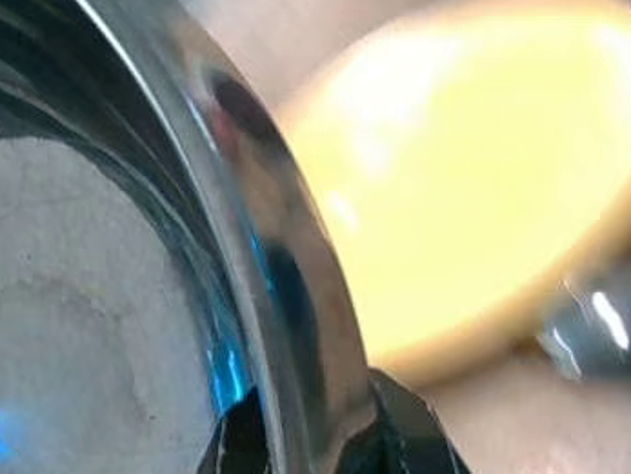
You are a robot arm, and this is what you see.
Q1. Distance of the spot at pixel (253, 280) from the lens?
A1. 6 centimetres

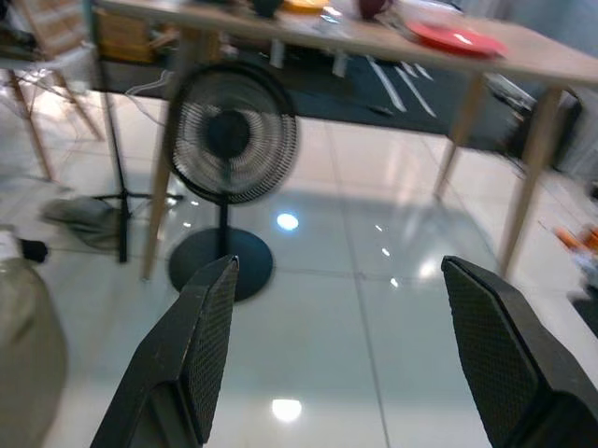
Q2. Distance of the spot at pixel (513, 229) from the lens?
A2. 100 centimetres

